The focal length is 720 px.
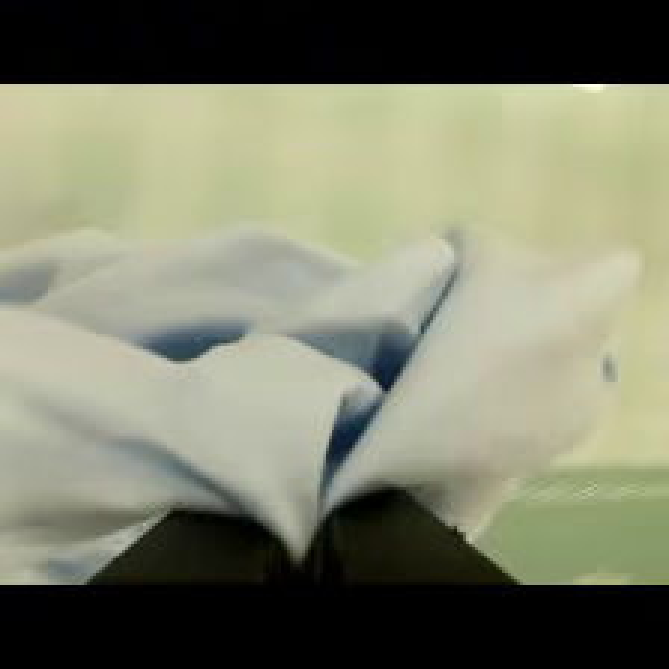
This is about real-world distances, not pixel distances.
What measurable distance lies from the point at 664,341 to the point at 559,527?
0.522 ft

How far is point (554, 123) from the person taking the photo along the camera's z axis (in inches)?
18.55

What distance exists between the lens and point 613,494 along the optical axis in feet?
1.656

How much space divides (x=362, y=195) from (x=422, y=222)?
4.3 centimetres

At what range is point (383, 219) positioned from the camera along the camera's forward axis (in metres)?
0.430

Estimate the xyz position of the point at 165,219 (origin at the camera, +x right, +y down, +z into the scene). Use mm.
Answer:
(-78, -68, 385)

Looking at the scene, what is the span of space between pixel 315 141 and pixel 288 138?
0.016 metres

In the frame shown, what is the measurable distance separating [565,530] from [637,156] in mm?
264

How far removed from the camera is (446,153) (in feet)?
1.452

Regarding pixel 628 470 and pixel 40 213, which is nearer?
pixel 40 213

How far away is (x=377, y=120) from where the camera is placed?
423 millimetres

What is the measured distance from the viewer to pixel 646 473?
1.702 feet

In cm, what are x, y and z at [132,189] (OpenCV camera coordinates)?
(-9.4, -8.3, 37.9)

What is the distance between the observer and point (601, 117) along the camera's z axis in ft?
1.593

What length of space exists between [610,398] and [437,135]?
22.3cm

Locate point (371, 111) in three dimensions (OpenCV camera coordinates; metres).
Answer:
(0.035, -0.138, 0.421)

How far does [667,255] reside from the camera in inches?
20.46

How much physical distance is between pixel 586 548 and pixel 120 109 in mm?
410

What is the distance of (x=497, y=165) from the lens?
458mm

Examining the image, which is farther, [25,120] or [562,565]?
[562,565]
